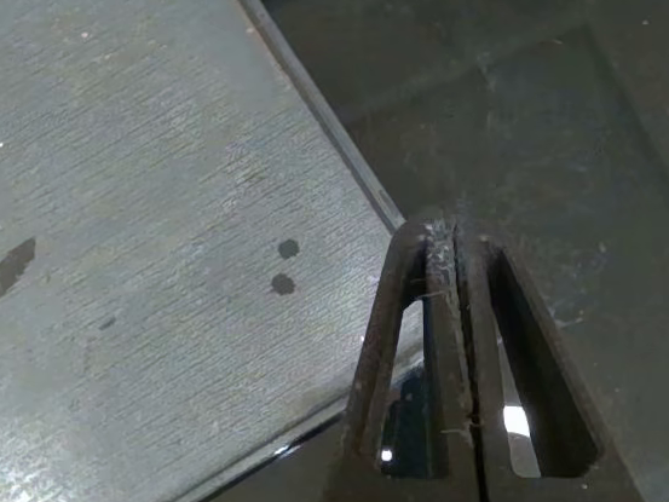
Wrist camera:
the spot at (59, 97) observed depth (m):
0.286
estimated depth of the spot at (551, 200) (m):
0.269
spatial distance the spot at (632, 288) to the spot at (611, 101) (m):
0.068
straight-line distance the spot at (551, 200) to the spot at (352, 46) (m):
0.091
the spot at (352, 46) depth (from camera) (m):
0.289
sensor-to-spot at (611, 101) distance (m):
0.275
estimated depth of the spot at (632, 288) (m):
0.259
